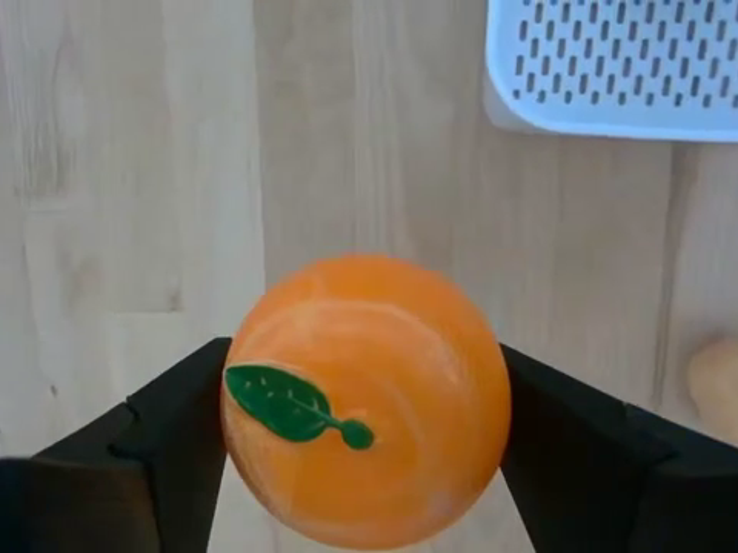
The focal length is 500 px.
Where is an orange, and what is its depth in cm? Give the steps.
Position in the image: (366, 398)
Opposite edges: (222, 402), (509, 402)
Apparent size = 509 - 222 = 287 px
Real size ≈ 4.7 cm
Distance from the camera = focal length * real size / apparent size = 500 * 4.7 / 287 = 8.2 cm
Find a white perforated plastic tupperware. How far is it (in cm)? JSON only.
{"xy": [581, 63], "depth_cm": 21.7}
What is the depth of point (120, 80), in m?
0.256
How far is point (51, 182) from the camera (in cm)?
27.2
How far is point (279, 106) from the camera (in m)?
0.244
